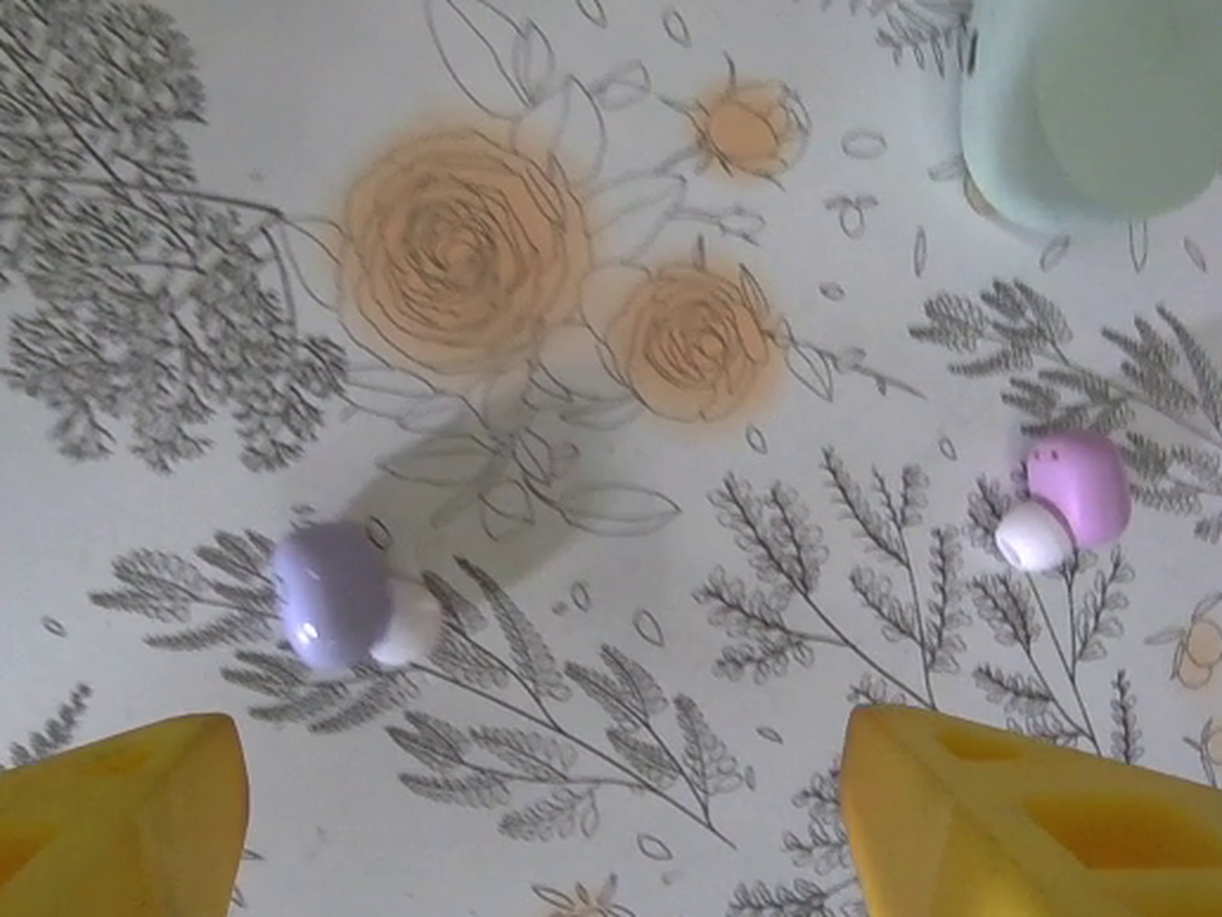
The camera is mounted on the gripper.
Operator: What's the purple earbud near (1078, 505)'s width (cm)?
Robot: 2.2 centimetres.
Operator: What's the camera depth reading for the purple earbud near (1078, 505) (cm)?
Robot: 15.9 centimetres.
